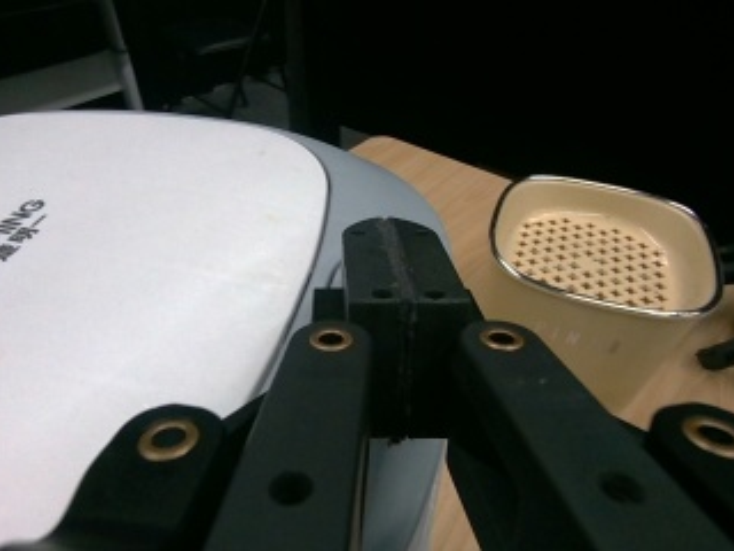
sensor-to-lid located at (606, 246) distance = 37.4 cm
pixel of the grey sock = Not in the image
